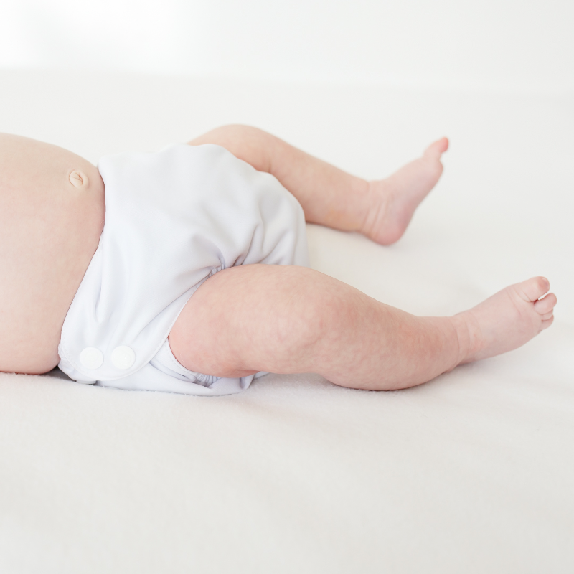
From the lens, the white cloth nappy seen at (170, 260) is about 535 mm away.
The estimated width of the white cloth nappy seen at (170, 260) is 170 mm.
